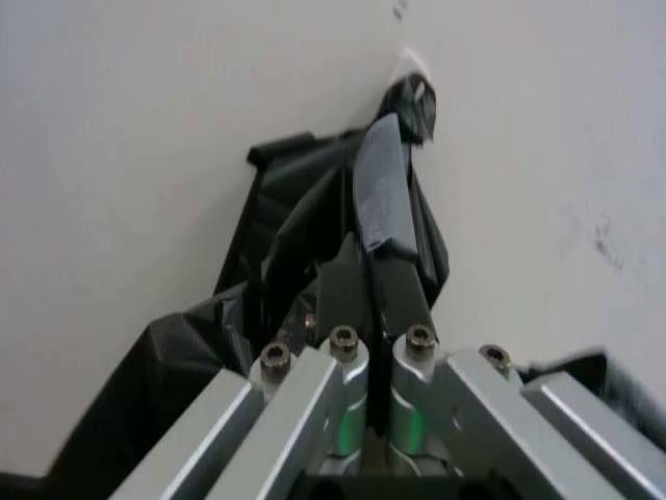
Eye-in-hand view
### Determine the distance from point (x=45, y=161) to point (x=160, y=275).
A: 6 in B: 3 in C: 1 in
A

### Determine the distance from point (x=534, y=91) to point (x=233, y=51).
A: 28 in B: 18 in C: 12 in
B

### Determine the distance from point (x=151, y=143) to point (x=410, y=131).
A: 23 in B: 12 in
B

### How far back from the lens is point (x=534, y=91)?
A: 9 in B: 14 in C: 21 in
C

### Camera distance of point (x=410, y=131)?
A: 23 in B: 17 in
B

